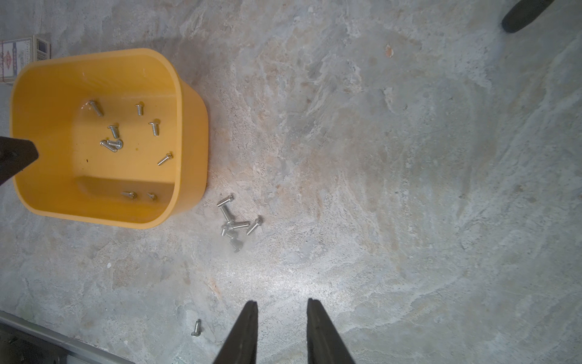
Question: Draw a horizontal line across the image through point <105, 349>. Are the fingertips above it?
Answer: Yes.

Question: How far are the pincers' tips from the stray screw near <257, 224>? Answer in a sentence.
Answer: The stray screw near <257, 224> sits 16 cm from the gripper's fingertips.

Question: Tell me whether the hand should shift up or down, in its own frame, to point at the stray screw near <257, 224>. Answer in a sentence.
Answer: To aim directly at the stray screw near <257, 224>, the end effector must shift, in its own frame, down.

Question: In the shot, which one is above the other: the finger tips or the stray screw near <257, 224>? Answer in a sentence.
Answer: In the shot, the stray screw near <257, 224> is above the finger tips.

